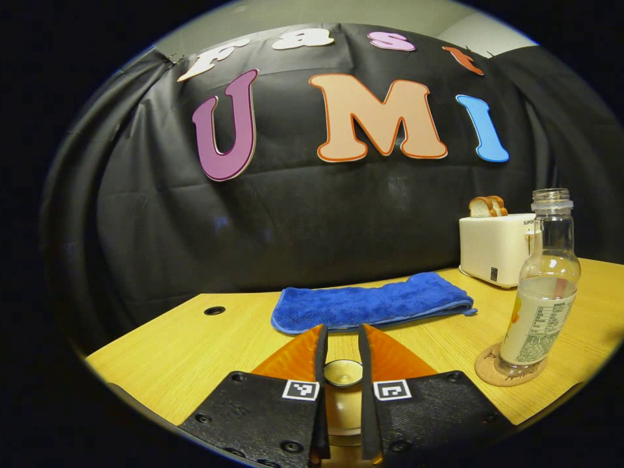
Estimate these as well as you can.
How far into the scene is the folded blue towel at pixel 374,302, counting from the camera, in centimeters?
30.2
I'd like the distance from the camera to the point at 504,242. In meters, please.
0.246
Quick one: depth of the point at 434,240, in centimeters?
47.0
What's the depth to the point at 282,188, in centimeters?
49.0
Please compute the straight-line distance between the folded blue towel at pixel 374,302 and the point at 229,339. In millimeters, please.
251
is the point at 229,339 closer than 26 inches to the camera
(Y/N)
Y
